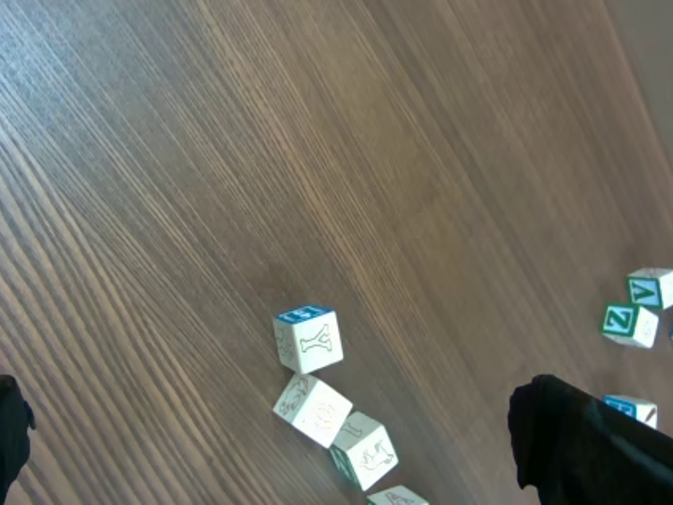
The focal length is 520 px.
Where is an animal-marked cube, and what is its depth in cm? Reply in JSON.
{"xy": [310, 346], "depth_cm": 29.8}
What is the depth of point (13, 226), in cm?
26.0
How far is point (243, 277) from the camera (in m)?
0.31
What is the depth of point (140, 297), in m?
0.29
